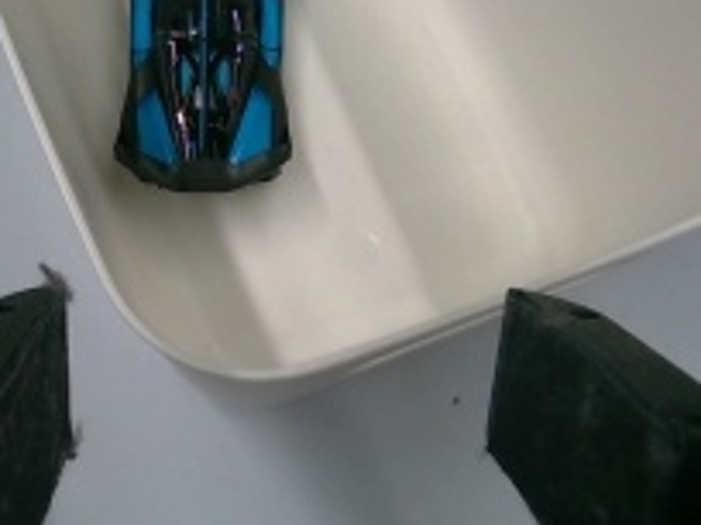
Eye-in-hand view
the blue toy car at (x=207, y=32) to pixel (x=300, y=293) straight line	110 mm.
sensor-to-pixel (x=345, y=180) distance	325 mm.
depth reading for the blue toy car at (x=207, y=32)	289 mm.
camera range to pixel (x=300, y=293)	309 mm.
